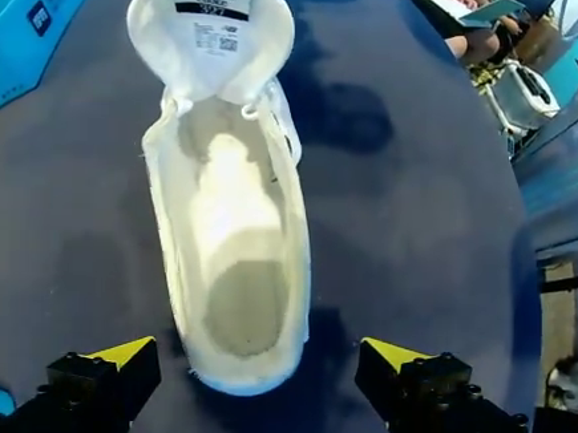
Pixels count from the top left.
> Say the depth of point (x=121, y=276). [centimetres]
20.1 centimetres
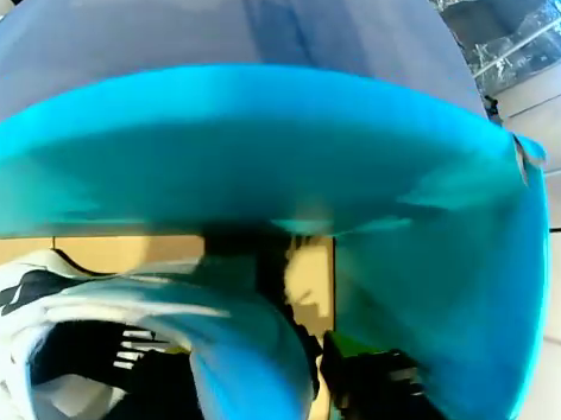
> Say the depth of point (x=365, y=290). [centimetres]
12.0 centimetres
